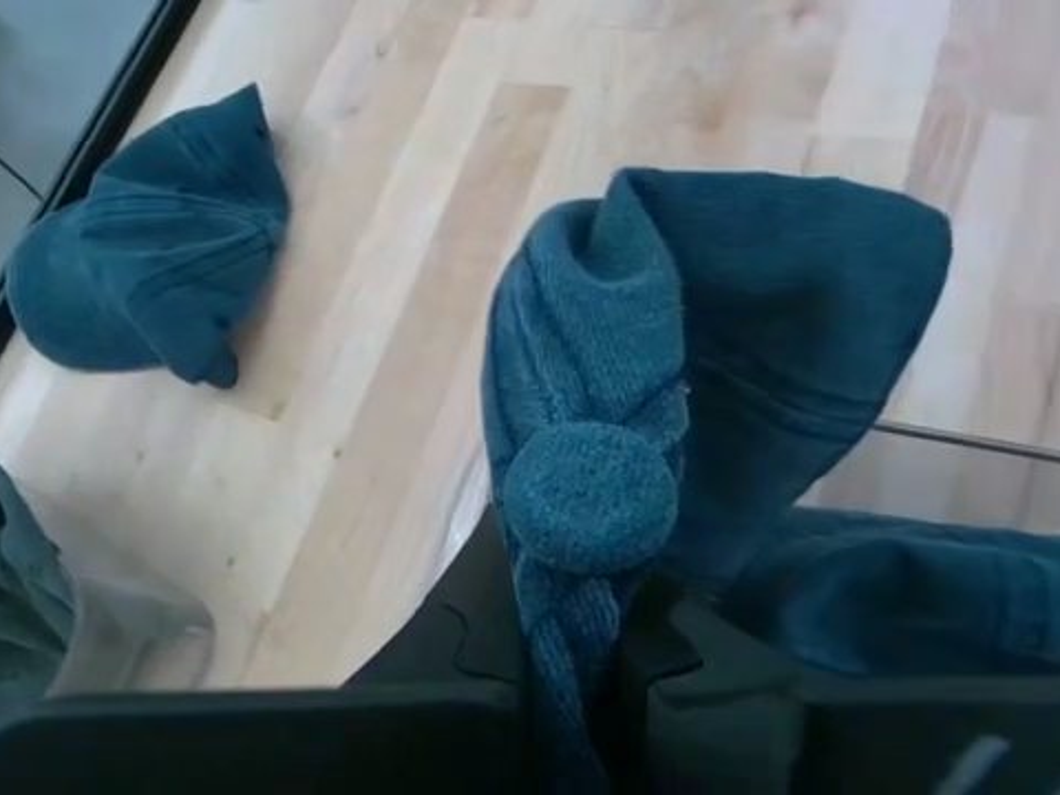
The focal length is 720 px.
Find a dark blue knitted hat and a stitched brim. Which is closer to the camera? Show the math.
Dark blue knitted hat: at (138, 268), depth ≈ 40.9 cm
Stitched brim: at (76, 323), depth ≈ 45.7 cm
Comparison: 40.9 < 45.7
Closer to the camera: dark blue knitted hat
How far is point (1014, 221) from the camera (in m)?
0.33
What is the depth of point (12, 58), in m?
2.32
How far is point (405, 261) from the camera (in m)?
0.43
